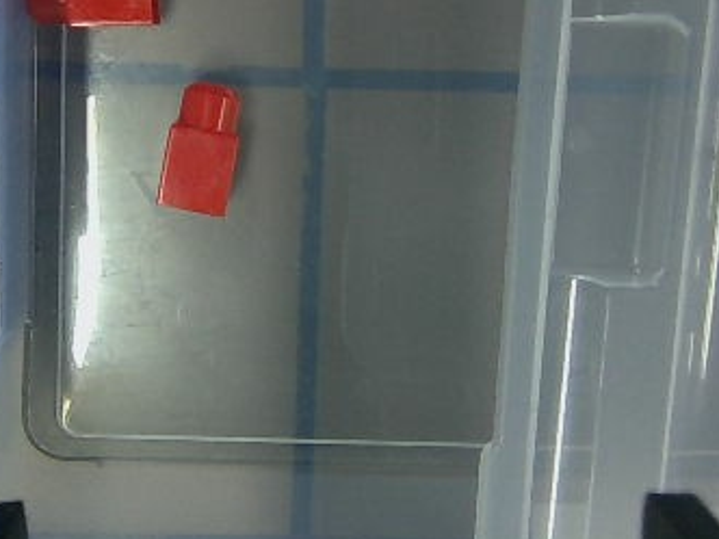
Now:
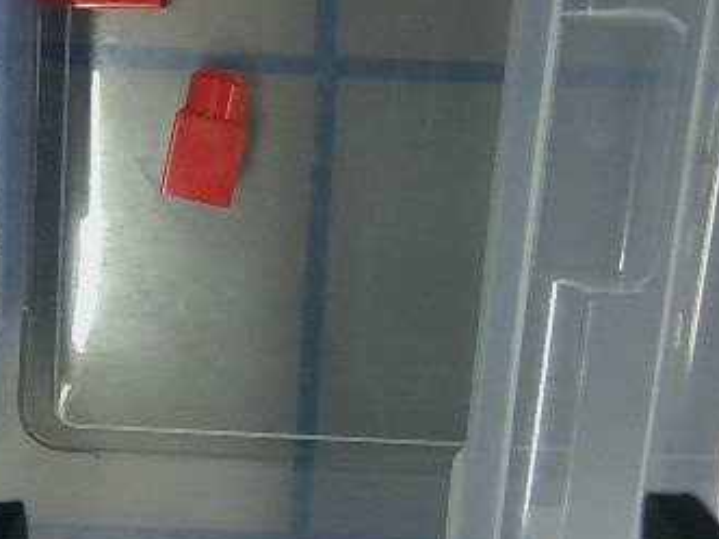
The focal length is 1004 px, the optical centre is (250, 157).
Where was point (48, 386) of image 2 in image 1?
[51, 397]
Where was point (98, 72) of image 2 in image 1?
[94, 89]
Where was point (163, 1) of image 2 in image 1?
[155, 18]
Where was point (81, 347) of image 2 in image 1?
[82, 359]
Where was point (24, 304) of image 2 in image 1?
[26, 316]
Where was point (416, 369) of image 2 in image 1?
[410, 371]
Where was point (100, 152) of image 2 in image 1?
[97, 167]
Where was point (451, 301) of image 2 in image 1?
[442, 305]
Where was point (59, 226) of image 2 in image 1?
[58, 240]
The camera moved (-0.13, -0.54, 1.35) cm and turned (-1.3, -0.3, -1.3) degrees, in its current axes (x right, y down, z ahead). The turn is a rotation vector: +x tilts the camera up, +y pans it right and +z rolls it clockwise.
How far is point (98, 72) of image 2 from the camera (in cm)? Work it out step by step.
Match in image 1: (94, 89)
Lens distortion: small
Corrected for the turn = (94, 89) rotated by (1.3, 0.3, 1.3) degrees = (101, 63)
Disparity in y = 63 - 72 = -9 px, too small to triangulate
Estimated depth ≈ 46.0 cm
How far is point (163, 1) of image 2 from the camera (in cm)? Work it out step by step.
Match in image 1: (155, 18)
Lens distortion: small
Corrected for the turn = (155, 18) rotated by (1.3, 0.3, 1.3) degrees = (163, -7)
Disparity in y = -7 - 1 = -8 px, too small to triangulate
Estimated depth ≈ 43.5 cm
